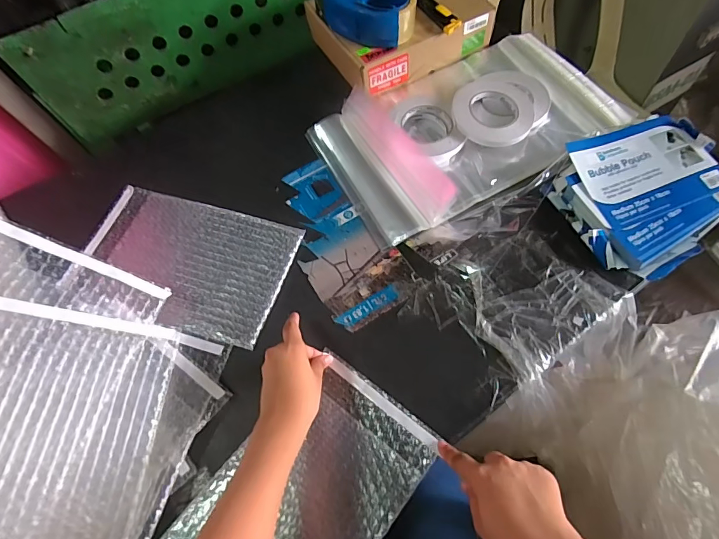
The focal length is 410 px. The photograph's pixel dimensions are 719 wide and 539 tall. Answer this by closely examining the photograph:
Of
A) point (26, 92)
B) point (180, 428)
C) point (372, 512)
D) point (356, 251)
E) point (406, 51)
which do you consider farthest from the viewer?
point (26, 92)

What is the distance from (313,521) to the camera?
45.2cm

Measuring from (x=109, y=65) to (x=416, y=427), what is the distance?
787mm

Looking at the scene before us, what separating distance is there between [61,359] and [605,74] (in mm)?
1322

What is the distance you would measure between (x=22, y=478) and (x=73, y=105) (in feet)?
2.095

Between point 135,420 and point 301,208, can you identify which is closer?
point 135,420

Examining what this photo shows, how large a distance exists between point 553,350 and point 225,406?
41.3 cm

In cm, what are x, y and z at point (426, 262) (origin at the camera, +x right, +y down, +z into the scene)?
(9.6, -0.9, 57.4)

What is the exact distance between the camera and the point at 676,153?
57.4cm

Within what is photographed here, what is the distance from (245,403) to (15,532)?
0.726 feet

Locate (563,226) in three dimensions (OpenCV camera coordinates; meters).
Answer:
(0.294, -0.061, 0.570)

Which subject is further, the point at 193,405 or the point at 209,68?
the point at 209,68

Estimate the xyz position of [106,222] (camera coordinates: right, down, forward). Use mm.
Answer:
(-374, -70, 651)

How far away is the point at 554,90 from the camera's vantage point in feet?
2.206

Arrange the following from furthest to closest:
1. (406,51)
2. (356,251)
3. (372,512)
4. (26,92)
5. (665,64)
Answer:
(665,64) → (26,92) → (406,51) → (356,251) → (372,512)

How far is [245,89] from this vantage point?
778 millimetres

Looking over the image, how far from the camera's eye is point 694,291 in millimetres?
1221

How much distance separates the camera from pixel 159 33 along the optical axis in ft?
2.475

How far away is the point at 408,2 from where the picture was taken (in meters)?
0.639

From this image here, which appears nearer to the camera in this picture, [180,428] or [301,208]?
[180,428]

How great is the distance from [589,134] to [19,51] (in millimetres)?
884

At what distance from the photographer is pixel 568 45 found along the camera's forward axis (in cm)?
113.2

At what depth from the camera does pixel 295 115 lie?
71.8 centimetres
